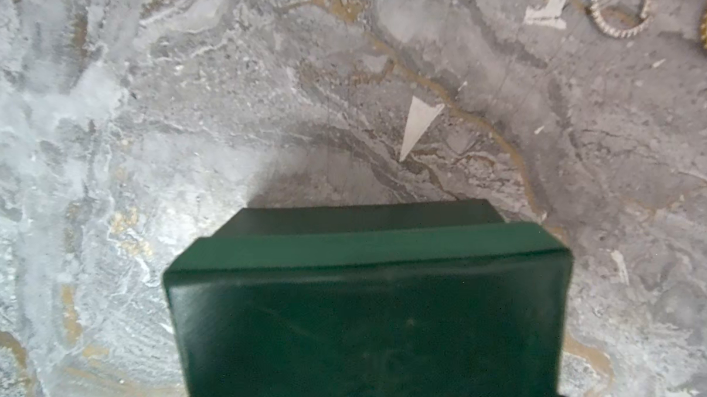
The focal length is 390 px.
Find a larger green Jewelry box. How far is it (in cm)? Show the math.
Location: (370, 328)
Endpoints: (184, 376), (557, 376)
Size in pixels = 557 − 184 = 373 px
Real size ≈ 7.9 cm
Distance from the camera = focal length × real size / size in pixels = 390 × 7.9 / 373 = 8.3 cm
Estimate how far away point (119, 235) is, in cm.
13.5
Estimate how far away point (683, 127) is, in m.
0.12
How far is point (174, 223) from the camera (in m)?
0.13
